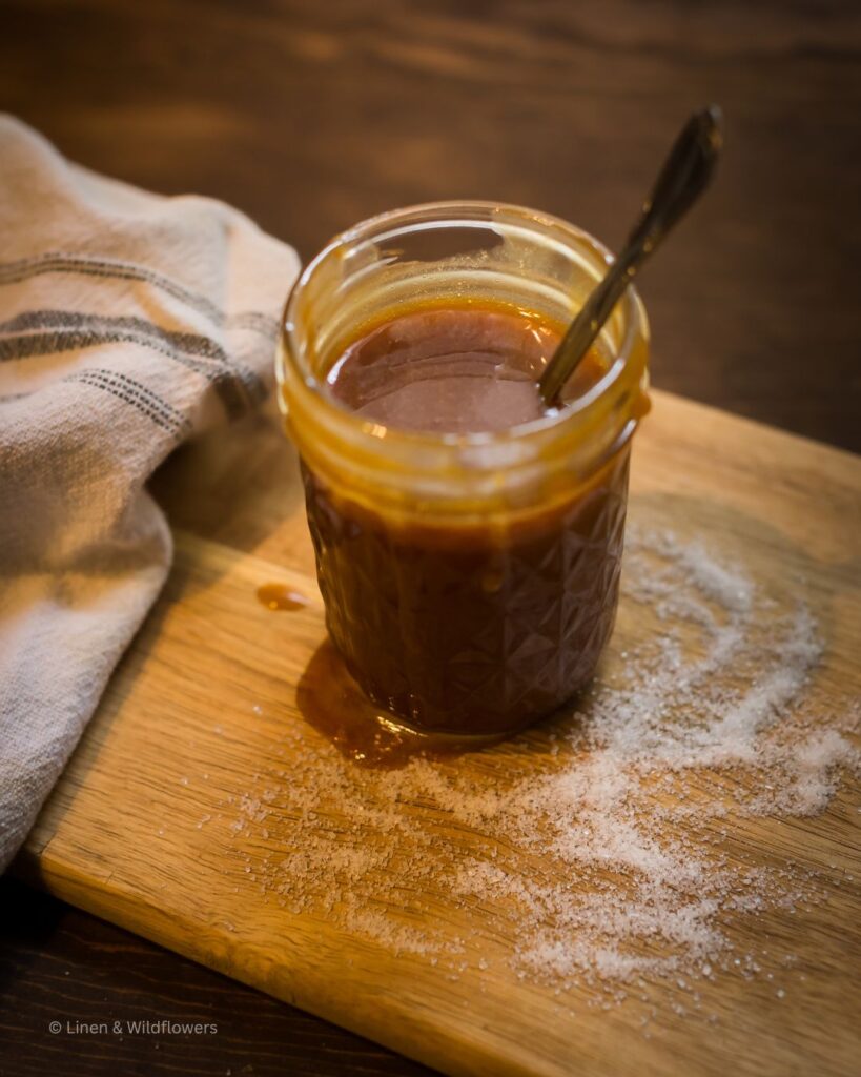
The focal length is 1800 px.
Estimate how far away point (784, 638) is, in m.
0.416
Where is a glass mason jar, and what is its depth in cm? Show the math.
Position in the image: (463, 507)
Edges: (446, 206), (480, 735)
Span in the image = √((480 − 446)² + (735 − 206)²) = 530 px
Real span ≈ 11.0 cm
Distance = focal length × real span ÷ span in the image = 1800 × 11.0 ÷ 530 = 37.4 cm
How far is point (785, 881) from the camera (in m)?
0.374
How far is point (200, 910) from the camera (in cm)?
37.4
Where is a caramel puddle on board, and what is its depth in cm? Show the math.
Position in the image: (367, 719)
Edges: (299, 685), (474, 750)
Span in the image = √((474 − 299)² + (750 − 685)²) = 187 px
Real span ≈ 4.2 cm
Distance = focal length × real span ÷ span in the image = 1800 × 4.2 ÷ 187 = 40.4 cm
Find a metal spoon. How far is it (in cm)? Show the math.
Position in the image: (641, 240)
Edges: (542, 398), (719, 108)
Span in the image = √((719 − 542)² + (398 − 108)²) = 340 px
Real span ≈ 6.3 cm
Distance = focal length × real span ÷ span in the image = 1800 × 6.3 ÷ 340 = 33.4 cm
